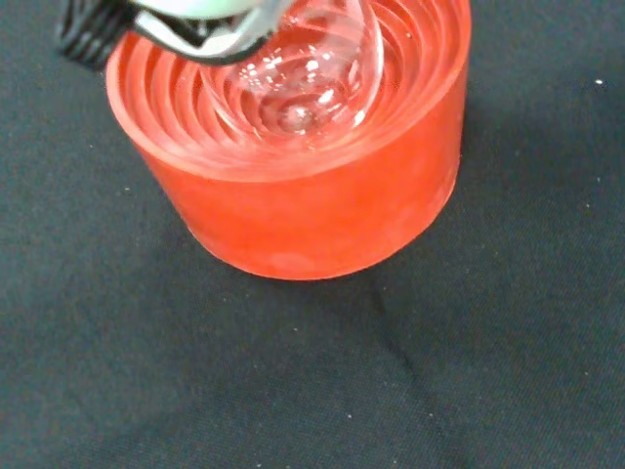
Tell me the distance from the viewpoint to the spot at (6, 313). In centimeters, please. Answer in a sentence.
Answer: The distance from the camera to the spot at (6, 313) is 18.4 centimeters.
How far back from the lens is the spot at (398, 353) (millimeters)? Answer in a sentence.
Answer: The spot at (398, 353) is at a depth of 161 millimeters.
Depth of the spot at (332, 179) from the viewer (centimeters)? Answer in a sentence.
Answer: From the lens, the spot at (332, 179) is about 13.5 centimeters away.
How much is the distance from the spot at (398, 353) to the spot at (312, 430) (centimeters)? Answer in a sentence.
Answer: The spot at (312, 430) lies at a distance from the spot at (398, 353) of about 3.1 centimeters.
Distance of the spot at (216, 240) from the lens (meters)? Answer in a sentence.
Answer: In camera coordinates, the spot at (216, 240) has a depth of 0.167 meters.
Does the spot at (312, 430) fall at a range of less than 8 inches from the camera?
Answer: yes
